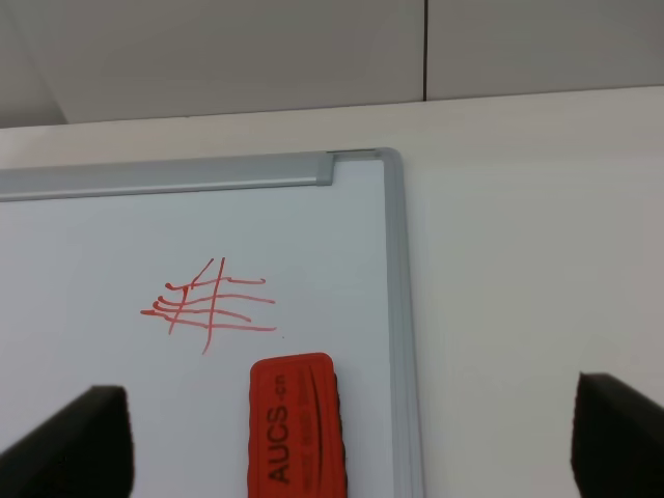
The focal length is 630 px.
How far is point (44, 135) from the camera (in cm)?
72.9
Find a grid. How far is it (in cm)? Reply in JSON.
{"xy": [212, 303], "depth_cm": 50.5}
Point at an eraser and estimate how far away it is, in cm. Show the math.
Position in the image: (292, 424)
Edge pixels: (249, 425), (340, 425)
Size in pixels = 340 - 249 = 91 px
Physical size ~ 5.8 cm
Depth = focal length * physical size / size in pixels = 630 * 5.8 / 91 = 40.2 cm
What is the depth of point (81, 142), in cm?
71.0
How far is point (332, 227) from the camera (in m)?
0.553
